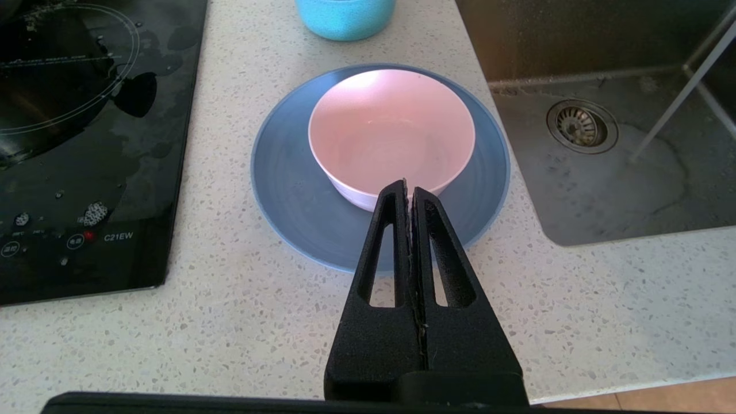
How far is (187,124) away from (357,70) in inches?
5.94

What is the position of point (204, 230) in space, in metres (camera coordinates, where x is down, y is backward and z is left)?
(0.015, -0.267, 0.120)

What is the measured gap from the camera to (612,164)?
565mm

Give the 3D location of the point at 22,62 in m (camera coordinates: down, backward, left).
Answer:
(-0.136, -0.337, 0.320)

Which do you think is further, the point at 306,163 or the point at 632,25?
the point at 632,25

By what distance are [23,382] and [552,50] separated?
0.71 metres

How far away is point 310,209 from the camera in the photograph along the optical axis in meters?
0.27

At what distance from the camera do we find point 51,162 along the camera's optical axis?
0.934ft

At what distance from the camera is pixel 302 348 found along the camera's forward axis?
233mm

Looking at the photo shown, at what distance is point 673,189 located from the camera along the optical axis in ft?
1.77

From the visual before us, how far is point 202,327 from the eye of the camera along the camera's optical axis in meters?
0.24

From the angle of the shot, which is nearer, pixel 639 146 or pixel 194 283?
pixel 194 283

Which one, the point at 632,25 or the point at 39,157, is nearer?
the point at 39,157

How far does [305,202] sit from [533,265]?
6.88 inches

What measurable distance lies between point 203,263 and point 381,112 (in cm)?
17.8

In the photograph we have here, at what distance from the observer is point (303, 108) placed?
30.4 centimetres

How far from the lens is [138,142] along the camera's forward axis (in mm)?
296

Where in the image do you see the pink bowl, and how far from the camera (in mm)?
(390, 133), 306 mm
